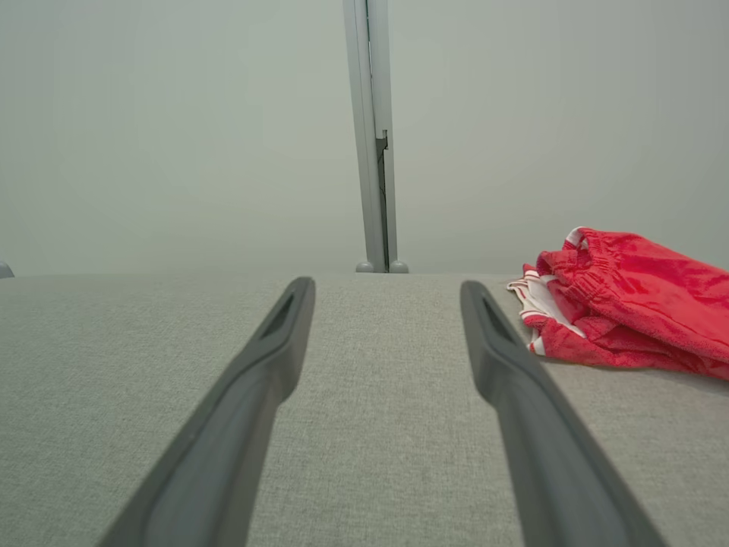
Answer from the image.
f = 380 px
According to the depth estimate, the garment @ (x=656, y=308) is twenty-six centimetres from the camera.
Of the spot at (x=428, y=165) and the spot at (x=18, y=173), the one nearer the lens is the spot at (x=428, y=165).
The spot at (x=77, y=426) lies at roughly twenty-seven centimetres from the camera.
